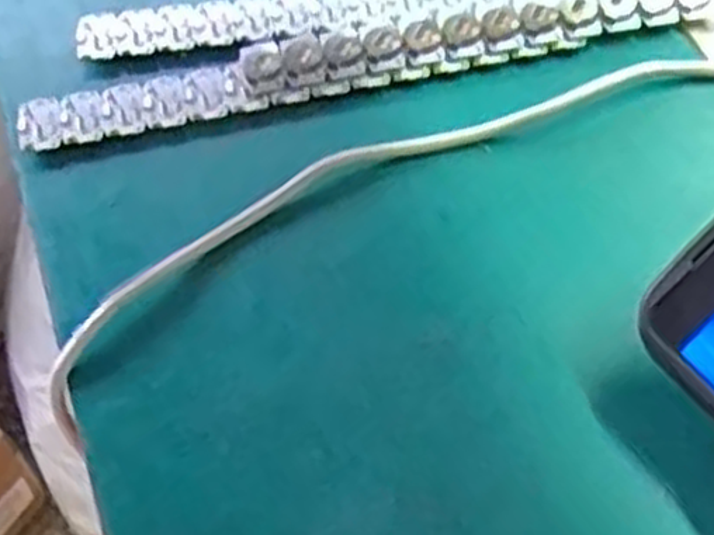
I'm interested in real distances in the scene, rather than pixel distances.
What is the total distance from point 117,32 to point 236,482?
237mm

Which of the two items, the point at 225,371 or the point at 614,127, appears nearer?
the point at 225,371

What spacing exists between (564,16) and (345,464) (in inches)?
9.27

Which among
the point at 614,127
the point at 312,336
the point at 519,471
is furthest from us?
the point at 614,127

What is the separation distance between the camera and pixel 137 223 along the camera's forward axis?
43.1 cm

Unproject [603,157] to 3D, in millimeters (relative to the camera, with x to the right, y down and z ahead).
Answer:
(104, -46, 429)

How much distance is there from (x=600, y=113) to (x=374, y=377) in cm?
16.1

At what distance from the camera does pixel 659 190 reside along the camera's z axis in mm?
416

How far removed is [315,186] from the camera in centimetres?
42.6

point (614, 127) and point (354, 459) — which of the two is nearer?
point (354, 459)

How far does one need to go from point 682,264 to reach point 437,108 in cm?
14.8

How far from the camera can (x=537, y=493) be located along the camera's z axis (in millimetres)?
343

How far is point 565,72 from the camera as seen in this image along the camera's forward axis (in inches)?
18.10

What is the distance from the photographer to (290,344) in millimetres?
386

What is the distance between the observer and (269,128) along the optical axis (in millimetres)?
452

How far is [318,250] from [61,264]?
103 mm

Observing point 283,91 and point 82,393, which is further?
point 283,91

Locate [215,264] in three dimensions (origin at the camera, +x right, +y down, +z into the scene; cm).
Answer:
(-5.6, -0.1, 41.1)

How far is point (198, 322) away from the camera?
396 mm

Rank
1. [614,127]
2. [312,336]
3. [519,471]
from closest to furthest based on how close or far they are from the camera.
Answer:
[519,471] < [312,336] < [614,127]

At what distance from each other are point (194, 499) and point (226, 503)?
1.1 cm

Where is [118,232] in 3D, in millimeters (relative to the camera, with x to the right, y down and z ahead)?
(-99, -15, 429)

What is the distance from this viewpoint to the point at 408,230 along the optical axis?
1.355 feet
